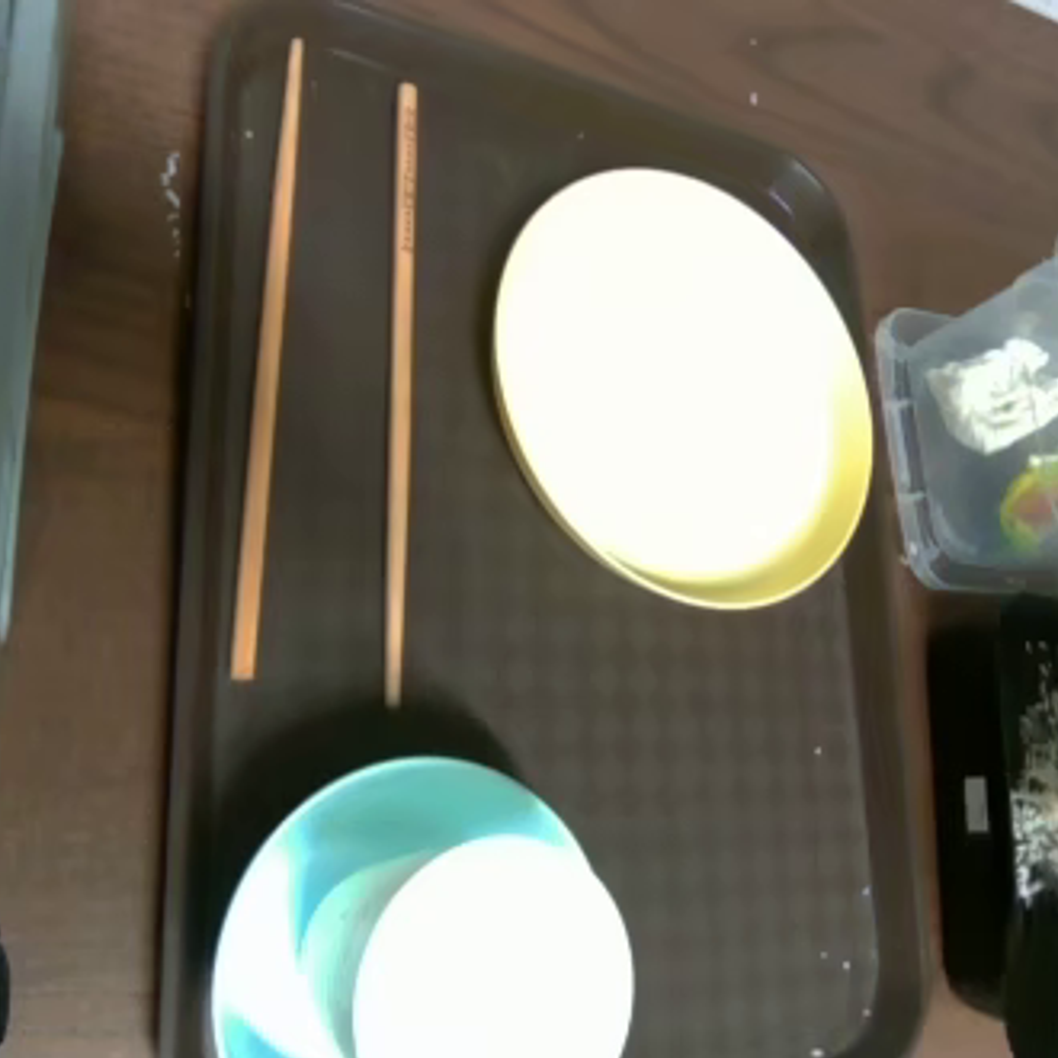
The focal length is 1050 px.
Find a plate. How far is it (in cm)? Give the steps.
Location: (674, 354)
Edge pixels: (578, 184), (784, 597)
Apparent size = sqrt((784 - 578)^2 + (597 - 184)^2) = 462 px
Physical size: about 18.5 cm
Distance from the camera = focal length * physical size / apparent size = 1050 * 18.5 / 462 = 42.0 cm
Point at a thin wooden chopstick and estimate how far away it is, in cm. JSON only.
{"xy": [290, 97], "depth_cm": 37.9}
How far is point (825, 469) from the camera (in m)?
0.455
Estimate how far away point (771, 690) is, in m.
0.426
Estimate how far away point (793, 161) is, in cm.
48.3
